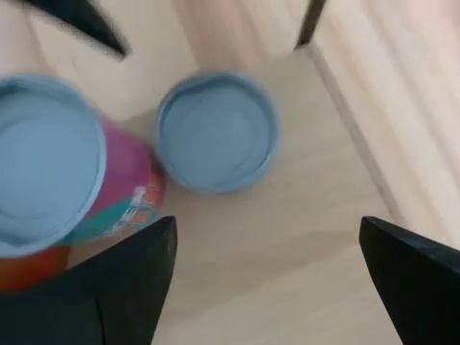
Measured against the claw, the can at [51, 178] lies left.
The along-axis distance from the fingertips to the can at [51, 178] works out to 1.2 centimeters.
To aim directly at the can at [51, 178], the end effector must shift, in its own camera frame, up.
